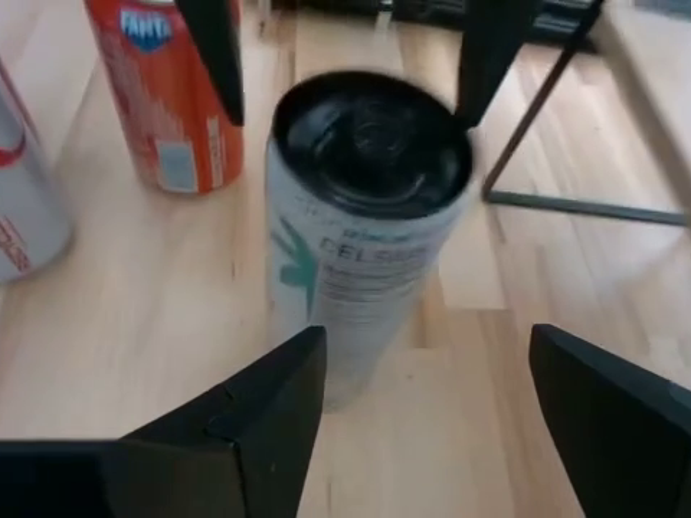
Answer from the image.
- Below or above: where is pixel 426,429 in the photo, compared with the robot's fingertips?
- In the photo, pixel 426,429 is below the robot's fingertips.
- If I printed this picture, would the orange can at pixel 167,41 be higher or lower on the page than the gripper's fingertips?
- The orange can at pixel 167,41 is higher in the picture.
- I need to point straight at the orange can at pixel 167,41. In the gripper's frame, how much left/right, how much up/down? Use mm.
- Move the gripper 105 millimeters to the left and 74 millimeters up.
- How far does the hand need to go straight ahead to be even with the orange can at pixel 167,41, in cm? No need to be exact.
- Looks like 12 centimeters.
